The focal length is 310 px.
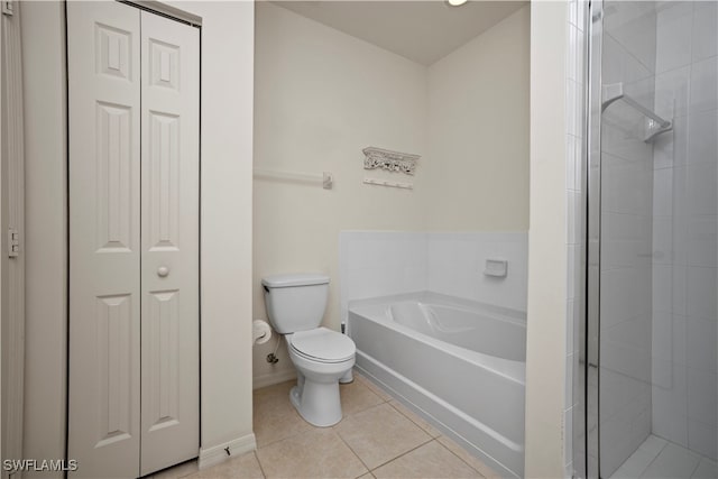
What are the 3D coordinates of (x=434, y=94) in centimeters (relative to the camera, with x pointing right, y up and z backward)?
(66, 126, -274)

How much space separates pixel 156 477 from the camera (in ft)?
4.35

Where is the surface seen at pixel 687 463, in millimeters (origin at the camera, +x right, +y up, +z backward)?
(1368, -936, -1306)

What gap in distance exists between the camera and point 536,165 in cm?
118

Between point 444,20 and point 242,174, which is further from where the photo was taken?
point 444,20

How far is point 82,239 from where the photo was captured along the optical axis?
1174 millimetres

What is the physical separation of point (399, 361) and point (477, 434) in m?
0.58

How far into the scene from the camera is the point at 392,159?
2578mm

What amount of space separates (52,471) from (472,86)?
310cm

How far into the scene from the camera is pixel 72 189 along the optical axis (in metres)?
1.16

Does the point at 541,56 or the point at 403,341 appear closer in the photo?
the point at 541,56

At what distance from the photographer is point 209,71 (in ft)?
4.44

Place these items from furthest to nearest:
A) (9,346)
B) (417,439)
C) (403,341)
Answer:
(403,341)
(417,439)
(9,346)

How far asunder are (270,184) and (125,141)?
36.3 inches

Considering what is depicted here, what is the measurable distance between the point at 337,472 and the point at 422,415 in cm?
59

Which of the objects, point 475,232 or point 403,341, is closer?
point 403,341

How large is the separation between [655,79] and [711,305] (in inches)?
39.0

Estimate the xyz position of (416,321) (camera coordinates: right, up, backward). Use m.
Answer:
(0.47, -0.66, -2.53)

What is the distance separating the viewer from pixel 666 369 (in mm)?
1399

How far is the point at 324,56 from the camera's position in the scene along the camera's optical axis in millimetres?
2309

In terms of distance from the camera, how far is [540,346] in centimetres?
118

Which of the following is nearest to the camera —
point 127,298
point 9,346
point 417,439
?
point 9,346

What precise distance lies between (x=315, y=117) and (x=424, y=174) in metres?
1.09
